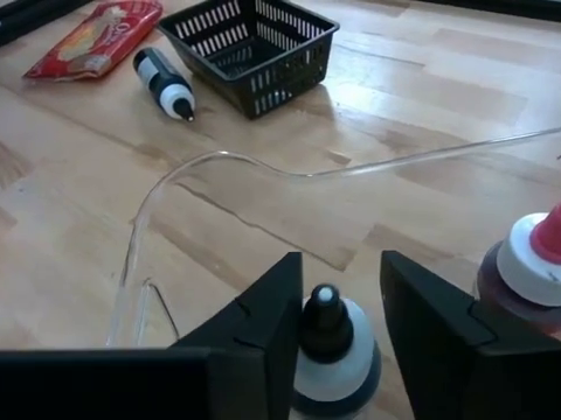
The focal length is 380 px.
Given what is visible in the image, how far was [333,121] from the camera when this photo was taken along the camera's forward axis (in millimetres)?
324

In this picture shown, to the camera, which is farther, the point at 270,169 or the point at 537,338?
the point at 270,169

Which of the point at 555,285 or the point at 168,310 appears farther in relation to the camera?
the point at 168,310

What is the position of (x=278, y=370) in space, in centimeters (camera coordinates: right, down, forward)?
(0.0, 2.9, 6.9)

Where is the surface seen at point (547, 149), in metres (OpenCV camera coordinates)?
(0.198, -0.045, 0.265)

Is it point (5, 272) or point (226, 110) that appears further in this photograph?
point (226, 110)

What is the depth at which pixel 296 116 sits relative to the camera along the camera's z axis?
0.337 metres

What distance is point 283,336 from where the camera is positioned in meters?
0.072

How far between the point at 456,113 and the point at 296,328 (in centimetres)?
28.2

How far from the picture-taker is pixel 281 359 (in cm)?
7.1

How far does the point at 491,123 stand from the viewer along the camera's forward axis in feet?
0.957

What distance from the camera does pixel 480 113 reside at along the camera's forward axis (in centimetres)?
30.1

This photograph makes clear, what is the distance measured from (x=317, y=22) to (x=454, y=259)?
0.785ft

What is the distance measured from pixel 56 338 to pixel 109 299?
0.115 feet

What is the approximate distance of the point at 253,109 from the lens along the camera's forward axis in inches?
12.86

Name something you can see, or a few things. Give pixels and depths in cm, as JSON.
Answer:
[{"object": "black-capped bottle", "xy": [332, 349], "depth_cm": 9.0}]

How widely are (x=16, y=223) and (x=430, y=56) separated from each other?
38.8cm

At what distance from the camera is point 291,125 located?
12.97 inches
